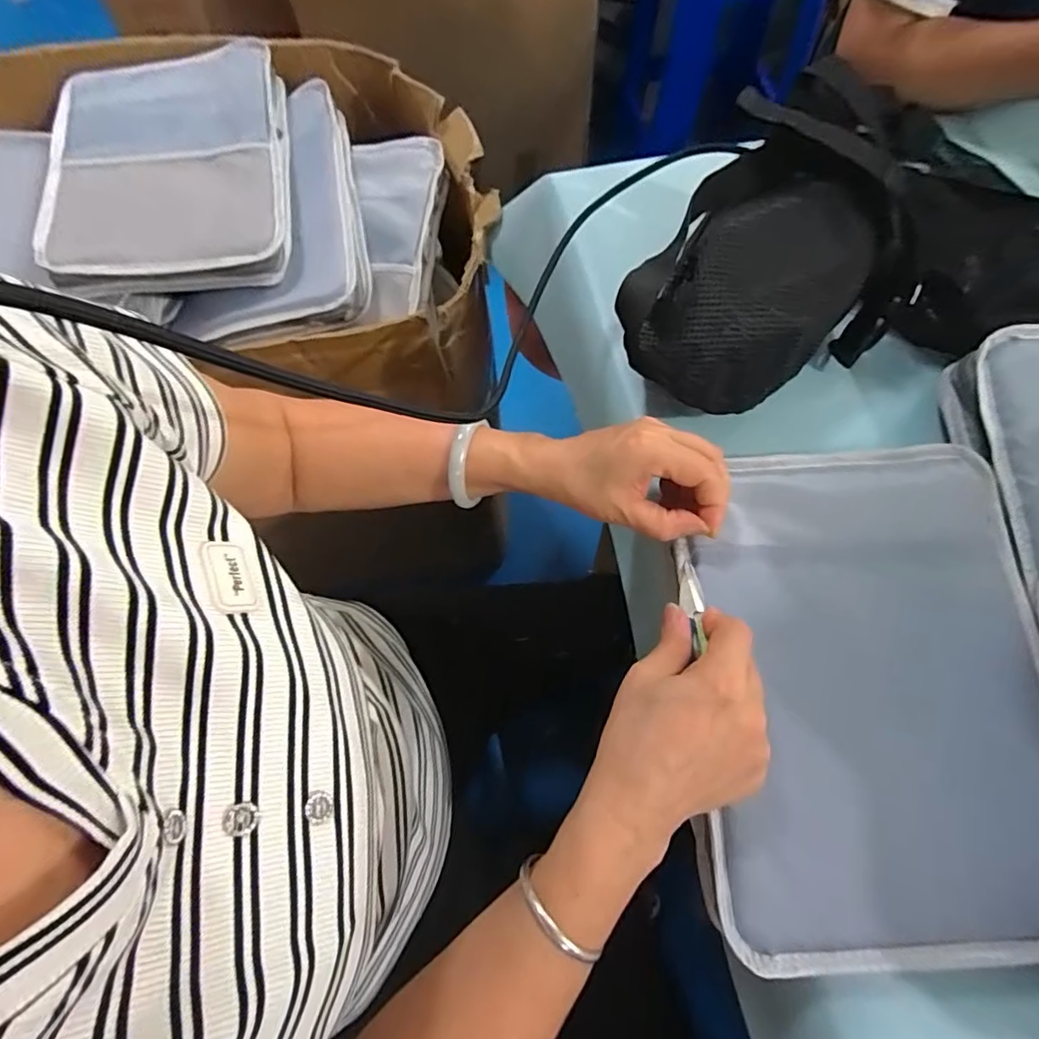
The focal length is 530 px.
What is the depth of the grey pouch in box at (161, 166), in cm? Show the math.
Edges: (41, 194), (291, 194)
Real span ≈ 26.6 cm
Apparent span = 291 - 41 = 250 px
Distance = focal length * real span / apparent span = 530 * 26.6 / 250 = 56.4 cm
